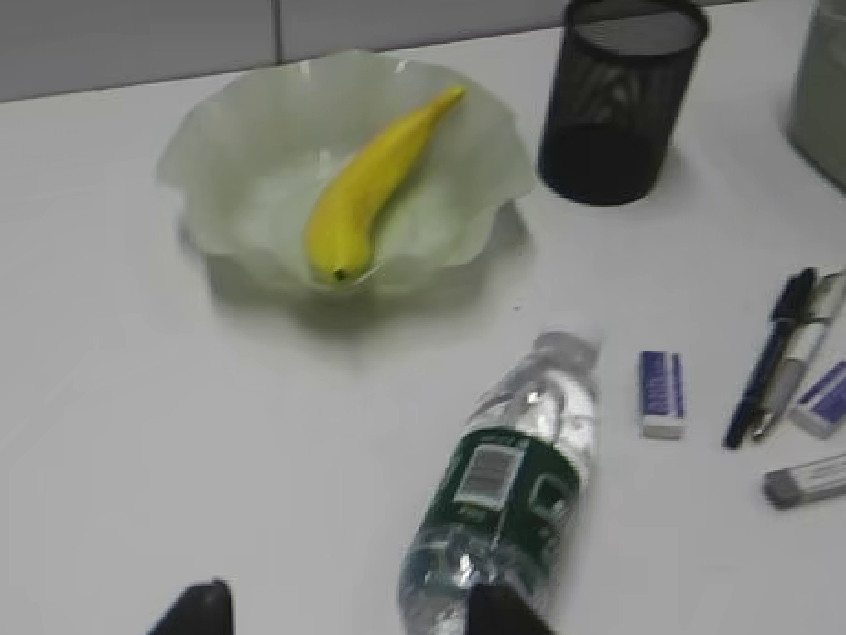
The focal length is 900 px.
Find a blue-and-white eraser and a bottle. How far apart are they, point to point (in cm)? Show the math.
Blue-and-white eraser: at (661, 379), depth: about 45.8 cm
Bottle: at (519, 467), depth: about 36.5 cm
Gap in the image plane: about 9.9 cm
Depth gap = 45.8 - 36.5 = 9.3 cm
Distance = sqrt(gap in the image plane^2 + depth gap^2) = sqrt(9.9^2 + 9.3^2) = 13.6 cm
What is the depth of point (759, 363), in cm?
46.9
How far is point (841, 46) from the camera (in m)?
0.54
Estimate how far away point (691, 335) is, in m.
0.48
